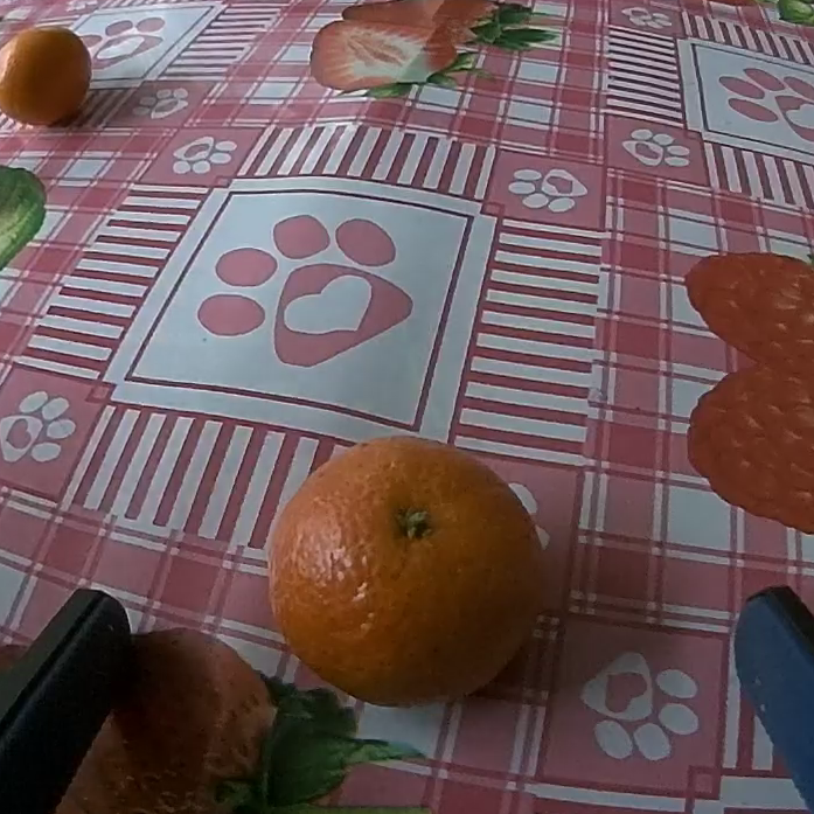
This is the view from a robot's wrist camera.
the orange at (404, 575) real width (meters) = 0.038
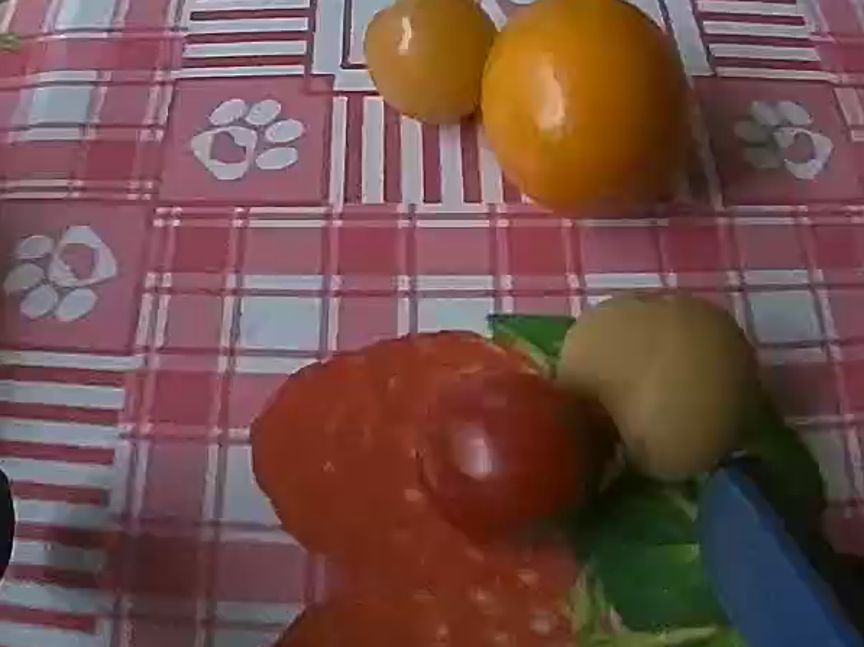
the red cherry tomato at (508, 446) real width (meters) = 0.022
